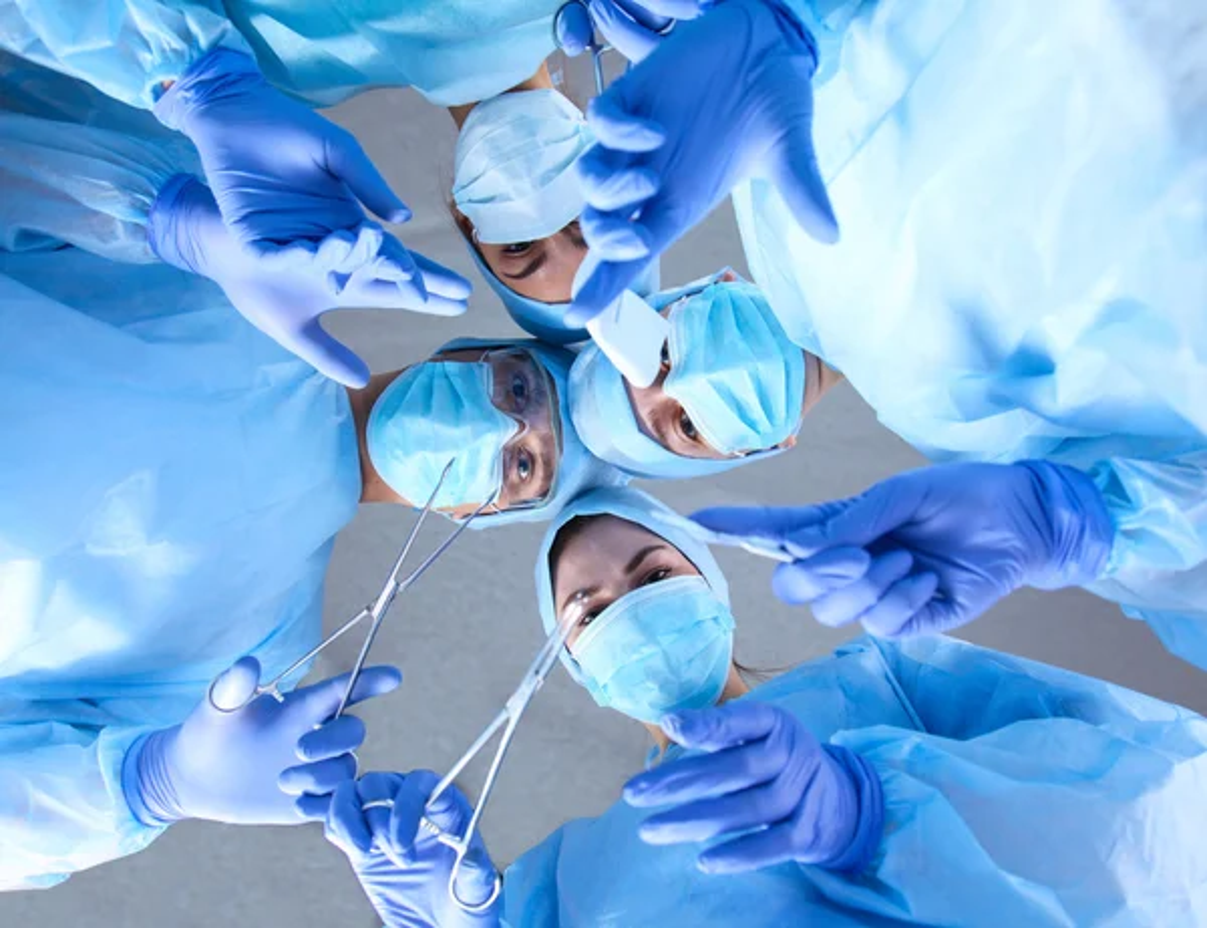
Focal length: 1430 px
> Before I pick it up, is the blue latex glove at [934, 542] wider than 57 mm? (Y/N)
Y
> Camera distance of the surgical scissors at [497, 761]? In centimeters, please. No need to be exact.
The camera is 91 cm from the surgical scissors at [497, 761].
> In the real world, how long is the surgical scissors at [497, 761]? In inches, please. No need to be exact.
I'd put the surgical scissors at [497, 761] at 8 in.
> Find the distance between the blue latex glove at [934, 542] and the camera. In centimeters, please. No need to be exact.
Roughly 86 cm from the viewpoint.
